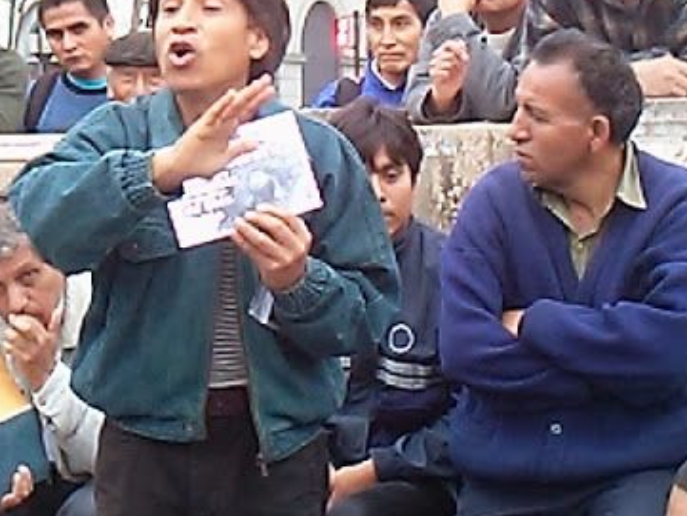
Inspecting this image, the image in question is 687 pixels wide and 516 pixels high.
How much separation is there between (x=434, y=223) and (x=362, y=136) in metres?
0.45

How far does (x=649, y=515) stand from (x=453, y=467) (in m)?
0.59

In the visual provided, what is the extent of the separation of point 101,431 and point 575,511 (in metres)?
1.08

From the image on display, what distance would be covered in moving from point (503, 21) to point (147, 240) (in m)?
2.75

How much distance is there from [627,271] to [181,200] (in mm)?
1217

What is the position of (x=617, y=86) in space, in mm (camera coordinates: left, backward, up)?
(-613, -4307, 383)

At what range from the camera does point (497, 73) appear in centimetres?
526

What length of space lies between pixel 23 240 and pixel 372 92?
2.47 m

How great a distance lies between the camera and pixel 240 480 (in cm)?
375

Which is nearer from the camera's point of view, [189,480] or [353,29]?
[189,480]

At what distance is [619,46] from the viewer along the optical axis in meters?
5.13

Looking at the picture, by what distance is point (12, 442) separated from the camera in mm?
4462

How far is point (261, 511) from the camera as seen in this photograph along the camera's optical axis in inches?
148

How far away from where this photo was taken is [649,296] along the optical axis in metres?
4.22

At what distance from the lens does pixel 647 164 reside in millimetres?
4406

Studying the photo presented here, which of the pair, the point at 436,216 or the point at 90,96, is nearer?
the point at 436,216

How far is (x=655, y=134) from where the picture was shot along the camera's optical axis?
486 centimetres

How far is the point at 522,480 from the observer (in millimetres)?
4250

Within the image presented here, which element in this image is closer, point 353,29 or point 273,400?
point 273,400

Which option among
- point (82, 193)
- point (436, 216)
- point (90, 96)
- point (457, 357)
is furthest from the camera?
point (90, 96)

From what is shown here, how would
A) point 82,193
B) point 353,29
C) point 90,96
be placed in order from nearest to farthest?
point 82,193, point 90,96, point 353,29

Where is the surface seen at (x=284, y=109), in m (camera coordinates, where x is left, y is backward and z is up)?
(0.11, -3.73, 0.29)

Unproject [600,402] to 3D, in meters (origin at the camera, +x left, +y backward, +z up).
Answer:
(-0.57, -4.24, -0.32)
